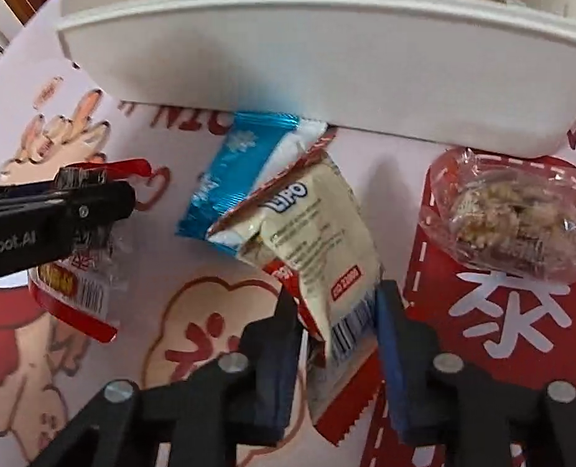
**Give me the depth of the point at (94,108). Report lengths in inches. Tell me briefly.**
The point at (94,108) lies at roughly 10 in from the camera.

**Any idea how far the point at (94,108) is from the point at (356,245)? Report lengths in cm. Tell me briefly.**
The distance from the point at (94,108) to the point at (356,245) is 25 cm.

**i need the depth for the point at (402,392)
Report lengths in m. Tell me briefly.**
The point at (402,392) is at a depth of 0.08 m.

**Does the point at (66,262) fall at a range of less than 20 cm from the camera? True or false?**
True.

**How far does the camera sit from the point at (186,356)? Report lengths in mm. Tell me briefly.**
From where the picture was taken, the point at (186,356) is about 164 mm away.

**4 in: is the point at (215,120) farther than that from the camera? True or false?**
True.

